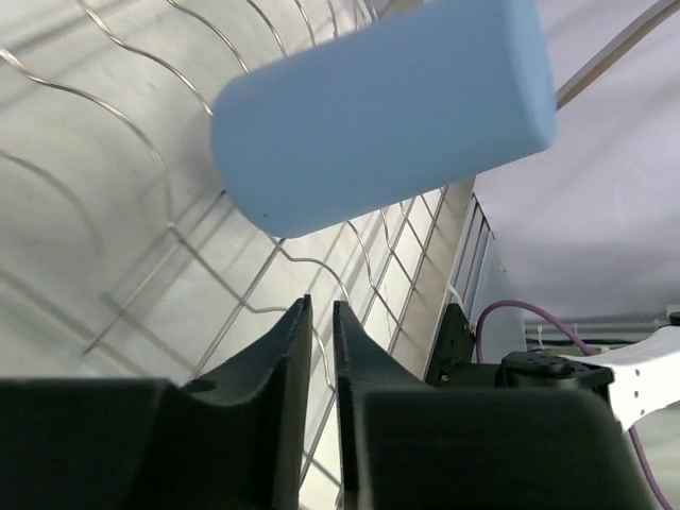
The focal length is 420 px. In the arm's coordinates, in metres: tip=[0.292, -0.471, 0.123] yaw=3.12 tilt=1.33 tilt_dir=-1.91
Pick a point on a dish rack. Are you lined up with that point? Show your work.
Dish rack: pixel (135, 273)
Where the gripper would land if it went straight down: (165, 327)
Gap right in the picture ≈ -0.020 m
Gap up in the picture ≈ 0.025 m
Picture right, in the arm's axes = (cos(yaw), sin(yaw)) = (cos(3.12), sin(3.12)) = (-1.000, 0.022)
Picture up, in the arm's axes = (-sin(yaw), cos(yaw)) = (-0.022, -1.000)
Move = gap right · picture right + gap up · picture up = -0.020 · (-1.000, 0.022) + 0.025 · (-0.022, -1.000) = (0.019, -0.025) m
New position = tip + move = (0.292, -0.471) + (0.019, -0.025) = (0.311, -0.496) m
Length of the move = √(0.019² + (-0.025)²) = 0.031 m
Lined up (within 0.02 m)? 0.031 ≥ 0.02, so no
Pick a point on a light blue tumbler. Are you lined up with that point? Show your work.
Light blue tumbler: pixel (419, 101)
Where the gripper would land if it went straight down: (165, 327)
Gap right in the picture ≈ 0.000 m
Gap up in the picture ≈ 0.067 m
Picture right, in the arm's axes = (cos(yaw), sin(yaw)) = (cos(3.12), sin(3.12)) = (-1.000, 0.022)
Picture up, in the arm's axes = (-sin(yaw), cos(yaw)) = (-0.022, -1.000)
Move = gap right · picture right + gap up · picture up = 0.000 · (-1.000, 0.022) + 0.067 · (-0.022, -1.000) = (-0.001, -0.067) m
New position = tip + move = (0.292, -0.471) + (-0.001, -0.067) = (0.291, -0.538) m
Length of the move = √((-0.001)² + (-0.067)²) = 0.067 m
Lined up (within 0.02 m)? 0.067 ≥ 0.02, so no
